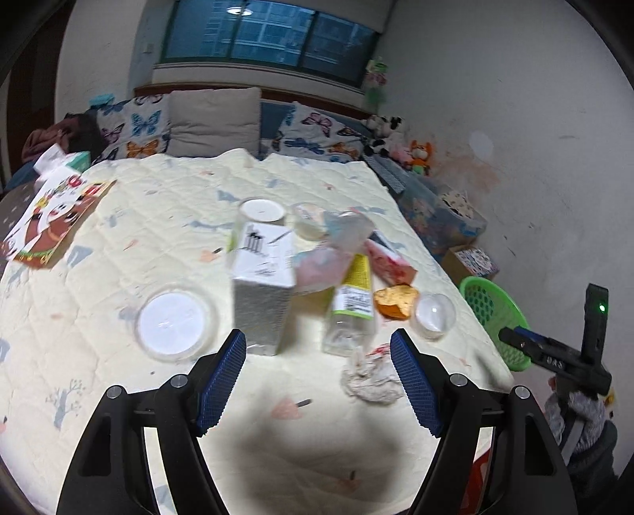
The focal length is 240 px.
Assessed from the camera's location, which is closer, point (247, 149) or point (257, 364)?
point (257, 364)

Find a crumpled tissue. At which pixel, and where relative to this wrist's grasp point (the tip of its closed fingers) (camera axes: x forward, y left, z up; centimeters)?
(369, 376), offset (6.5, -4.7, -5.9)

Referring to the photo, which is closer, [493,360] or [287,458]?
[287,458]

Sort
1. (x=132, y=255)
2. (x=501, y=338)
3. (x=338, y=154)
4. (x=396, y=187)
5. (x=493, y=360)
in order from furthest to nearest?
1. (x=338, y=154)
2. (x=396, y=187)
3. (x=493, y=360)
4. (x=132, y=255)
5. (x=501, y=338)

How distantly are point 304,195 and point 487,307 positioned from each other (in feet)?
1.848

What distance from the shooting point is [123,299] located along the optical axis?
0.211m

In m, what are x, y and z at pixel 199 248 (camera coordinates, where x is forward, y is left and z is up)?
(0.298, 0.153, 0.028)

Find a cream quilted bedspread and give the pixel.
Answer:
(167,222)

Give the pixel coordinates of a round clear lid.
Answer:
(174, 321)

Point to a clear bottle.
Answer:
[351,305]

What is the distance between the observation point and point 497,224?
3.110 ft

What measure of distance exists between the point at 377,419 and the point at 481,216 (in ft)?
4.026

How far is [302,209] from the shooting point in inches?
14.31

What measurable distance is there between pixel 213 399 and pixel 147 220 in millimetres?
350

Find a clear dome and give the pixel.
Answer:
[434,313]

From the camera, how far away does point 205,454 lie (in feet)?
0.455

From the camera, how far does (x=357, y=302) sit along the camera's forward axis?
0.229 meters

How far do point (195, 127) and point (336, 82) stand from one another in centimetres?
152.1

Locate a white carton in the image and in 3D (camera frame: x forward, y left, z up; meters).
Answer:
(264, 281), at (0.150, 0.032, -0.008)

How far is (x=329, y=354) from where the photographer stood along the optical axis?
241 millimetres

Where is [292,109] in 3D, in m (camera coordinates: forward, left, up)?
(1.351, 0.148, 1.054)

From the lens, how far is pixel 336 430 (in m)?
0.184

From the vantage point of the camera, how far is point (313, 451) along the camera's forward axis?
0.542ft
